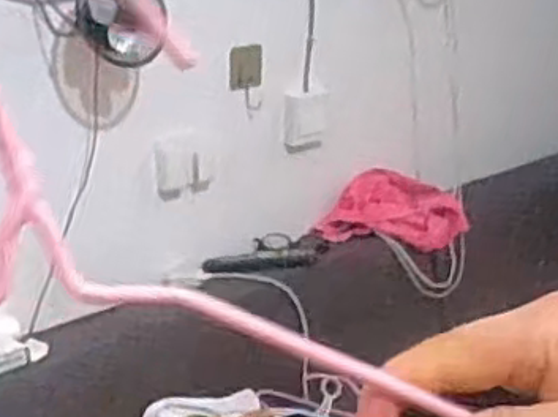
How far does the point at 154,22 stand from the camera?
1266 millimetres

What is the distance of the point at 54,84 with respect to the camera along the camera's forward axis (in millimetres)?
1310

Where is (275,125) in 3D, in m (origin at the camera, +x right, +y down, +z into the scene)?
(-0.005, -0.143, 1.648)

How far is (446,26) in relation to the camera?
1.865 meters

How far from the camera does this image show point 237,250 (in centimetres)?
166.5

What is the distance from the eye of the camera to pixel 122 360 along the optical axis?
4.428ft

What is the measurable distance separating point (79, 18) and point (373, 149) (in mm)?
733

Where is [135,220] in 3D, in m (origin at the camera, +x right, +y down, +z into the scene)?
(-0.227, 0.019, 1.499)

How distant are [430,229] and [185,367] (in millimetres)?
602

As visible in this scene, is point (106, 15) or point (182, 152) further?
point (182, 152)

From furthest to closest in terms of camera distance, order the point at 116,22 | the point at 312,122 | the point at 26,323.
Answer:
the point at 312,122
the point at 26,323
the point at 116,22

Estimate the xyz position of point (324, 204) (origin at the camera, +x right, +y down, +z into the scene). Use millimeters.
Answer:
(87, -7, 1782)

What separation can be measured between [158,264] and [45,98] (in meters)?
0.360

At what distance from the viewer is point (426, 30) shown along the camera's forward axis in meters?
1.855

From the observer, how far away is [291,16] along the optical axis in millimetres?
1605

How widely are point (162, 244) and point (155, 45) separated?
1.237 feet

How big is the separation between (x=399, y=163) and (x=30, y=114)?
0.841m

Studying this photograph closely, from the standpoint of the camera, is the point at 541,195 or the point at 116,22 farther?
the point at 541,195

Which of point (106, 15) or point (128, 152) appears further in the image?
point (128, 152)

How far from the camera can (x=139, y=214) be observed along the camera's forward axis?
1.501 metres

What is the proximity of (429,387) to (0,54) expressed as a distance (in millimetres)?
1051

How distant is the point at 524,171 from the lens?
2.593 metres

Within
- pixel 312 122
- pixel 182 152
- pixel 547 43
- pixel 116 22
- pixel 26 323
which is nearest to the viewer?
pixel 116 22
